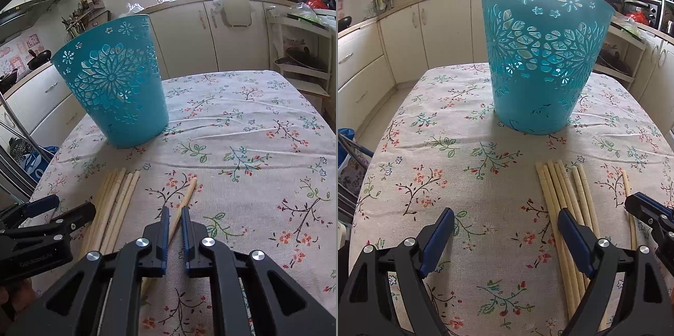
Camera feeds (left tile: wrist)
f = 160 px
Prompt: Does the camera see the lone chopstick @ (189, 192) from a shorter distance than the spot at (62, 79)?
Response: Yes.

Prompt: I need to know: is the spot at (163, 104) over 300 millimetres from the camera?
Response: No.

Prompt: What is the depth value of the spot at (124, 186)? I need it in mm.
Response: 169 millimetres or so.

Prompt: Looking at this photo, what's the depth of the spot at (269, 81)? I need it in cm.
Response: The camera is 23.7 centimetres from the spot at (269, 81).

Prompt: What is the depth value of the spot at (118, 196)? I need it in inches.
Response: I'd estimate 6.5 inches.

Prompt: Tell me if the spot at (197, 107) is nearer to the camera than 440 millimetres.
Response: Yes.

